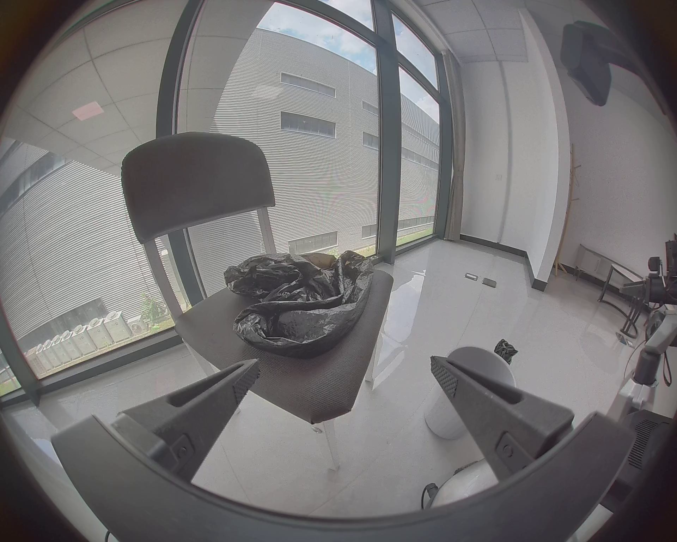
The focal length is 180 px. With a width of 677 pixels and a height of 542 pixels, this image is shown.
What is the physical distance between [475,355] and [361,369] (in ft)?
1.563

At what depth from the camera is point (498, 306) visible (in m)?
0.979

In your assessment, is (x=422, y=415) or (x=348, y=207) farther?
(x=348, y=207)

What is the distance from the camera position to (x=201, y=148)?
0.964 feet

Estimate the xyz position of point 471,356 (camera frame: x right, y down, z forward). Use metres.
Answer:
(0.413, 0.262, 0.451)

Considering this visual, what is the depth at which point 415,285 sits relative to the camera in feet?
4.176

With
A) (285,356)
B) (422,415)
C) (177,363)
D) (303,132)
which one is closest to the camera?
(285,356)

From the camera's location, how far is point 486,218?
7.186 ft

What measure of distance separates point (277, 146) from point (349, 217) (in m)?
0.724

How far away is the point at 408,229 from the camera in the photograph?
1996 mm

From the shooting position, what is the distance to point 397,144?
123.3 centimetres

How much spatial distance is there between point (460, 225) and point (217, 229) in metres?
2.899

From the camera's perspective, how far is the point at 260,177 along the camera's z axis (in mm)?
460

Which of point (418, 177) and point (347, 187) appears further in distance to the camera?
point (418, 177)

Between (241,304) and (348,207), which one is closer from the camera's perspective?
(241,304)

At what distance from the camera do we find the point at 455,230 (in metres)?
2.381

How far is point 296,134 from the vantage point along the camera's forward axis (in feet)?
2.903

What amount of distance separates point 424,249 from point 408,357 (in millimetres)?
1674

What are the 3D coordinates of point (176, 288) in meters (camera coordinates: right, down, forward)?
(-0.724, 0.077, 0.659)

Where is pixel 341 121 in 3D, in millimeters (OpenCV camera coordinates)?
(27, -1034, 1042)

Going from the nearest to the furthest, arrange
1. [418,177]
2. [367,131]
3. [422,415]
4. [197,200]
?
1. [197,200]
2. [422,415]
3. [367,131]
4. [418,177]

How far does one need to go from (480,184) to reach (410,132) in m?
1.441

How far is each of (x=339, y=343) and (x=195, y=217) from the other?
37.1cm
